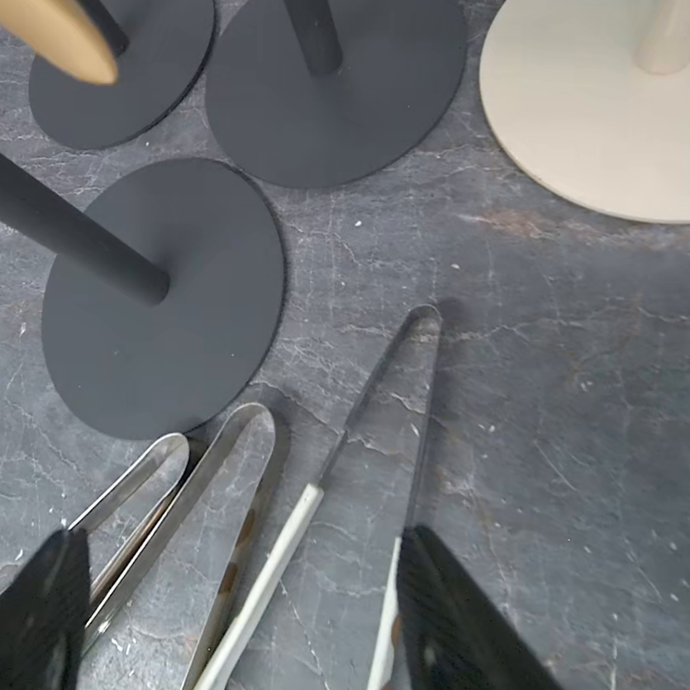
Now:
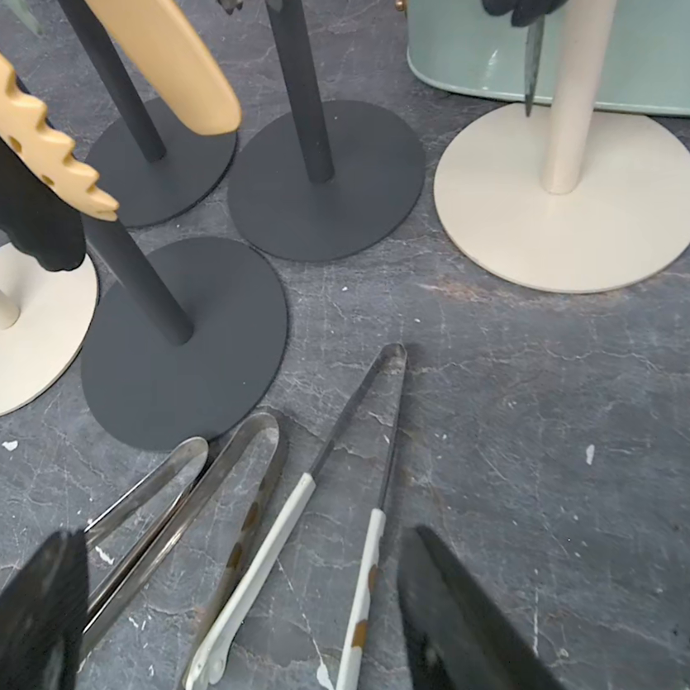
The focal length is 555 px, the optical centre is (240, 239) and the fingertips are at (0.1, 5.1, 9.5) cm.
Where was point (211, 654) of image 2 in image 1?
out of view
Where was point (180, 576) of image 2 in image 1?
[167, 593]
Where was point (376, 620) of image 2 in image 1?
[396, 680]
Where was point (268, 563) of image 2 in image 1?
[270, 588]
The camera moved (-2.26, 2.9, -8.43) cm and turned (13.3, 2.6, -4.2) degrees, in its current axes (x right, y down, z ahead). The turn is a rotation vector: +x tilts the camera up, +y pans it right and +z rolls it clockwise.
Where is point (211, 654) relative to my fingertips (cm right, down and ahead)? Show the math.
In image 1: out of view, so can't triangulate
Depth: about 24.2 cm
Right of the camera: about -1.3 cm
Down from the camera: about 16.9 cm
Offset = (right, down, depth) - fingertips = (-1.3, 16.9, 24.2) - (0.1, 5.1, 9.5) = (-1.4, 11.8, 14.7) cm
Would the fingertips close on that exact spot? no
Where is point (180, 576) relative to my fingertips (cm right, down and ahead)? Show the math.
In image 1: (167, 593)
Lens distortion: small
With the camera's turn undone = (167, 593) rotated by (-13.3, -2.6, 4.2) degrees = (86, 806)
Disparity in y = 806 - 576 = 230 px
Pixels from centre = 806 - 239 = 567 px
Depth = (focal length * move down - pixels from centre * move ahead) / disparity = (555 * 2.9 - 567 * (-8.43)) / 230 = (1609.5 - (-4779.81)) / 230 = 6389.31 / 230 = 27.8 cm
Right of the camera: about -3.0 cm
Down from the camera: about 15.8 cm
Offset = (right, down, depth) - fingertips = (-3.0, 15.8, 27.8) - (0.1, 5.1, 9.5) = (-3.1, 10.7, 18.3) cm
Would the fingertips close on that exact spot? no
